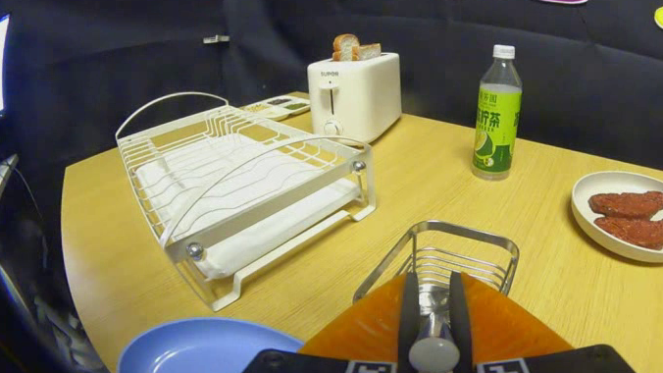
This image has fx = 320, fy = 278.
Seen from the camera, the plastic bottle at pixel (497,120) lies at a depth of 35.7 cm.
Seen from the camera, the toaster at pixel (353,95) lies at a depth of 48.7 cm.
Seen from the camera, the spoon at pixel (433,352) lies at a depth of 7.8 cm.
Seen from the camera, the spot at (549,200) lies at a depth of 33.2 cm.
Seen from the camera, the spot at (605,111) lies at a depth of 44.8 cm.
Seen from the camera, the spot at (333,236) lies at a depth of 35.7 cm.
